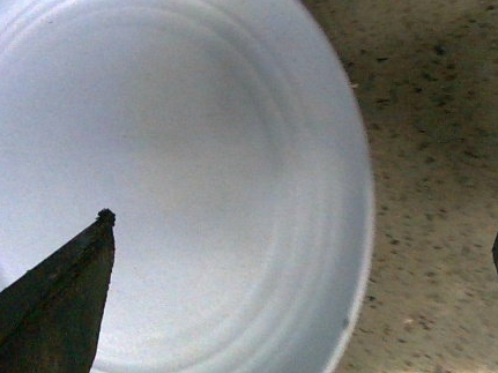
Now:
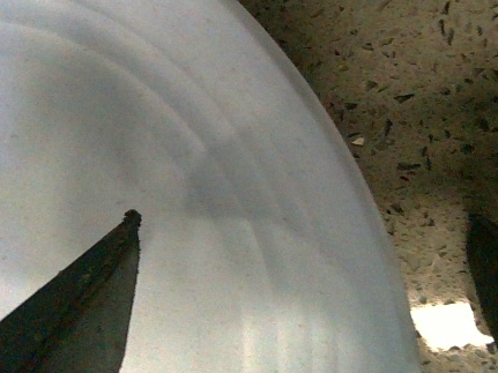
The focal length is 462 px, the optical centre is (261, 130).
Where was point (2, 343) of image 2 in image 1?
on the gripper
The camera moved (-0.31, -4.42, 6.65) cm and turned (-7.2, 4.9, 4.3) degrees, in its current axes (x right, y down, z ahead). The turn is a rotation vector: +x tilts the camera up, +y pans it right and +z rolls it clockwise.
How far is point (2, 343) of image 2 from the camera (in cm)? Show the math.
In image 1: it moves with the camera, so can't triangulate
Depth by eye ~ 6.5 cm
